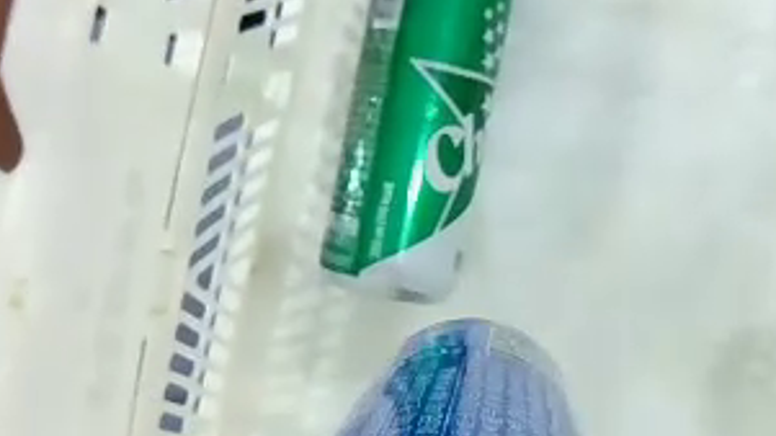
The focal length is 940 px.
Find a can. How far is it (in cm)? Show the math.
Location: (439, 3)
Endpoints: (350, 100), (484, 127)
Apparent size = √((484 − 350)² + (127 − 100)²) = 137 px
Real size ≈ 4.9 cm
Depth = focal length × real size ÷ apparent size = 940 × 4.9 ÷ 137 = 33.6 cm
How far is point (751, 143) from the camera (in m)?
0.345
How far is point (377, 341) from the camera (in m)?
0.376
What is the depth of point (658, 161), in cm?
35.2
